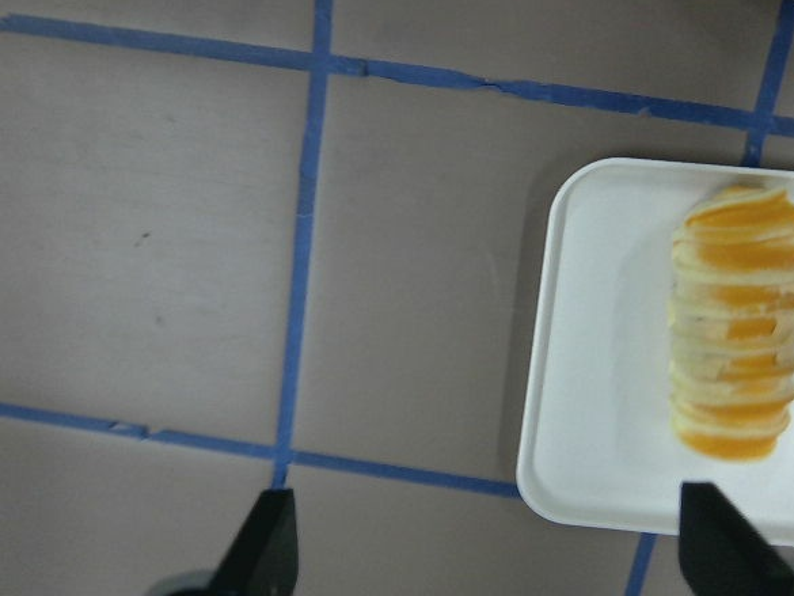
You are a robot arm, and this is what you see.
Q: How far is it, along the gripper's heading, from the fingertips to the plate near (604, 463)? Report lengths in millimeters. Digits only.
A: 219
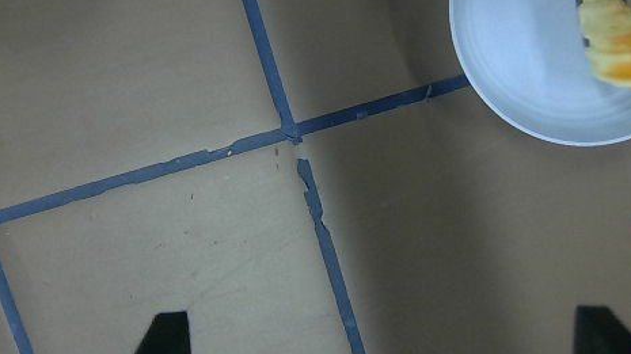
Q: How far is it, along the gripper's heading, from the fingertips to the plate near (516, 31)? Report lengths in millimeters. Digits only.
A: 303
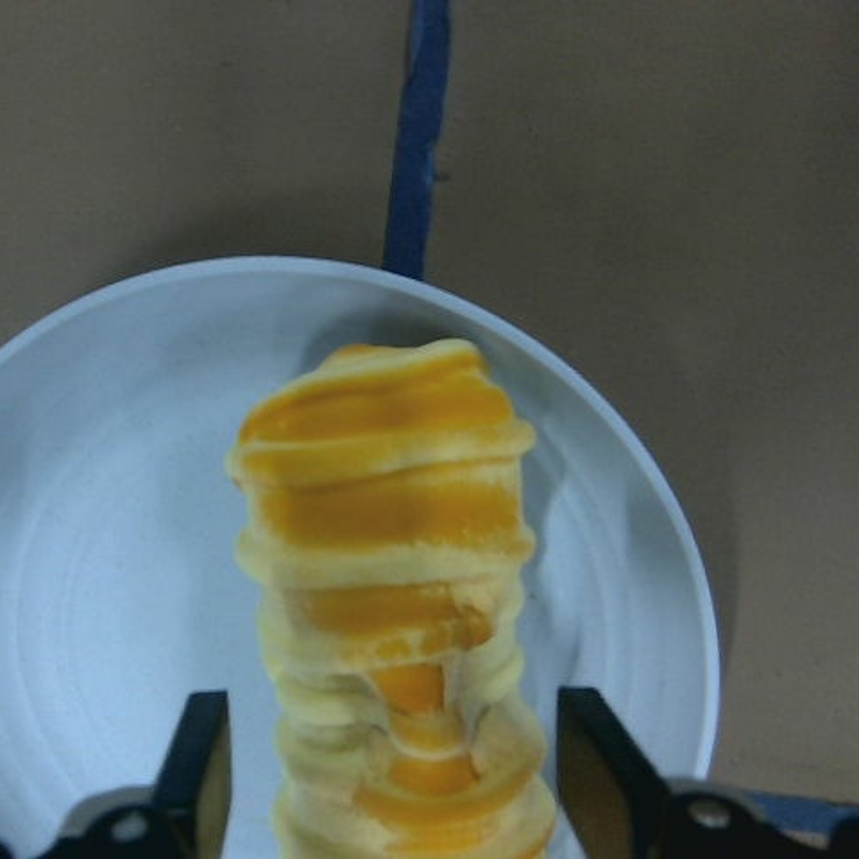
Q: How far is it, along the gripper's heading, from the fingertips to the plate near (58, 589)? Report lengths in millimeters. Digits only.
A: 59
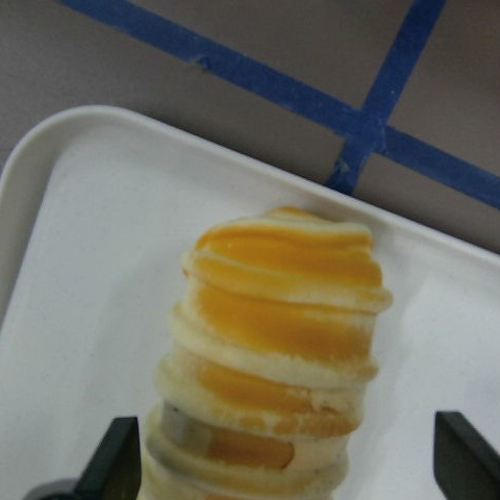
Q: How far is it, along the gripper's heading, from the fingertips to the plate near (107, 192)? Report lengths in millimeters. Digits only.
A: 16
